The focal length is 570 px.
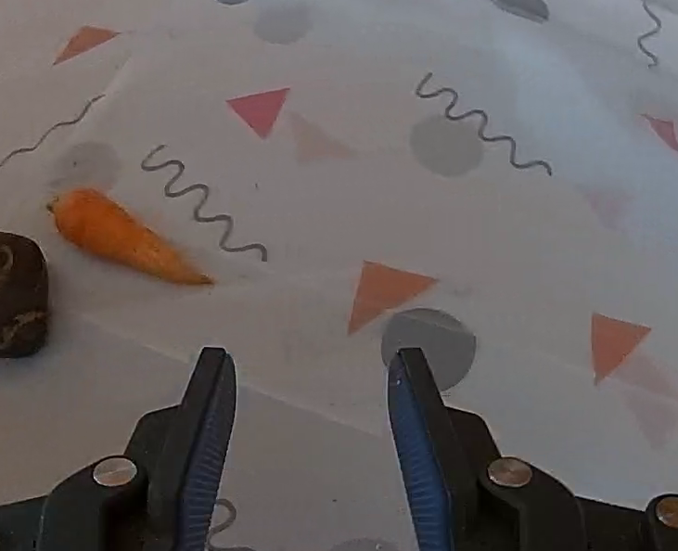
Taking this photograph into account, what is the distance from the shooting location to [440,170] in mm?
218

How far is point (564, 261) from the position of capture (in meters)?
0.202

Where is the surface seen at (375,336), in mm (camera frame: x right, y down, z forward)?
(12, 20, 187)

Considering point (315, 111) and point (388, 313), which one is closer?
point (388, 313)

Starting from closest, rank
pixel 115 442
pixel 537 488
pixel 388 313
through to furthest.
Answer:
pixel 537 488 < pixel 115 442 < pixel 388 313

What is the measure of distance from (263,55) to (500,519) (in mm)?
222

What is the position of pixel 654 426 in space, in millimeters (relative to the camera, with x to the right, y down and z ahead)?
(110, 55, 173)

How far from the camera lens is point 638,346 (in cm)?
18.6

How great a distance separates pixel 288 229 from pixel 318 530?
0.104 meters

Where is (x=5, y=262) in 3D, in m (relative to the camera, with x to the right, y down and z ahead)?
(-0.112, -0.002, 0.169)

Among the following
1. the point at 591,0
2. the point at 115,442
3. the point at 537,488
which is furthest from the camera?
the point at 591,0

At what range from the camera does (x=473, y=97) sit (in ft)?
0.766

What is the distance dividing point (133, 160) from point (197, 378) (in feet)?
0.463

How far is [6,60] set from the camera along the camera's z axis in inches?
9.37

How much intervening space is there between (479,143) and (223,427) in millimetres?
166

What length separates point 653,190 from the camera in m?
0.198

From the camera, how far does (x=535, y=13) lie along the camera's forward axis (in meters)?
0.234

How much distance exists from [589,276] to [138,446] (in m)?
0.170

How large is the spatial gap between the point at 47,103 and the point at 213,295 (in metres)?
0.127

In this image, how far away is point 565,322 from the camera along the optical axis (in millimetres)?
191

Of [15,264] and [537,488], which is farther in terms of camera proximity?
[15,264]

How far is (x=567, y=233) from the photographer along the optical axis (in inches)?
8.15

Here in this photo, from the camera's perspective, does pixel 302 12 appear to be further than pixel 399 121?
Yes
